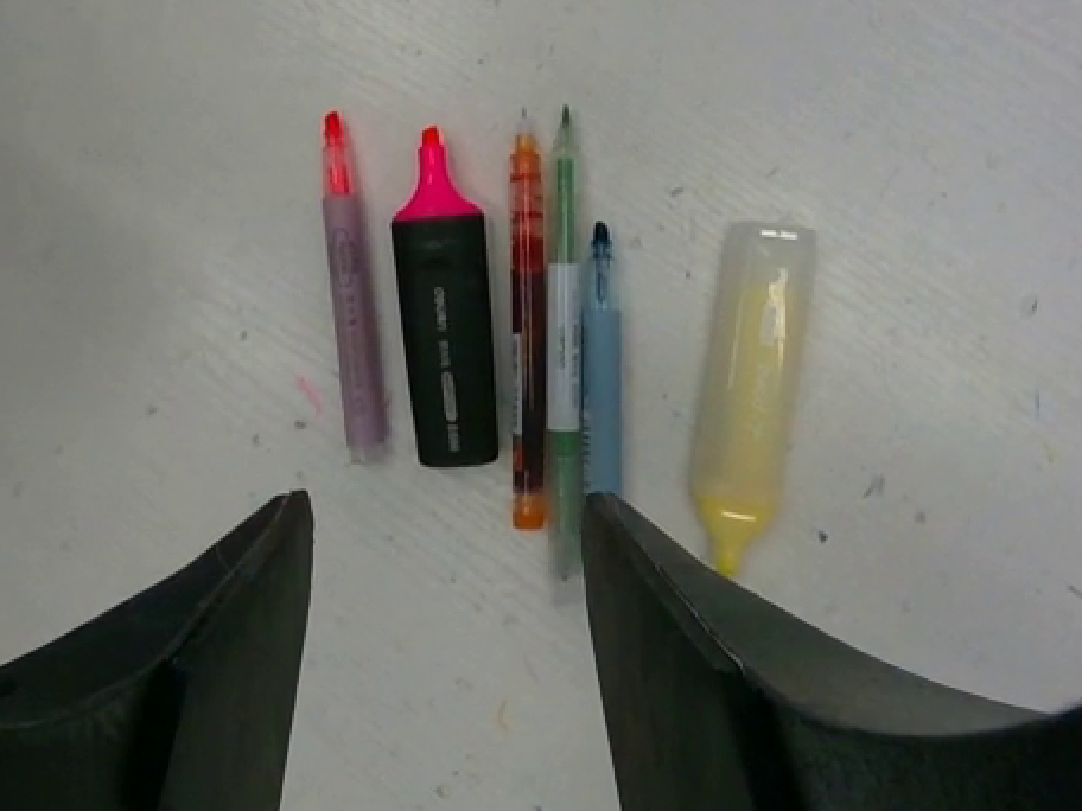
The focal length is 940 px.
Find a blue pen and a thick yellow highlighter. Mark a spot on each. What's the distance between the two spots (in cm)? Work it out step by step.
Blue pen: pixel (601, 318), depth ≈ 26.7 cm
Thick yellow highlighter: pixel (769, 259), depth ≈ 26.5 cm
Offset across the image ≈ 5.1 cm
Depth offset = 26.7 - 26.5 = 0.2 cm
Distance = √(offset across the image² + depth offset²) = √(5.1² + 0.2²) = 5.1 cm
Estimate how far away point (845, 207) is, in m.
0.261
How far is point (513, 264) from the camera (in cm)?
27.2
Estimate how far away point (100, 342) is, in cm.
30.2
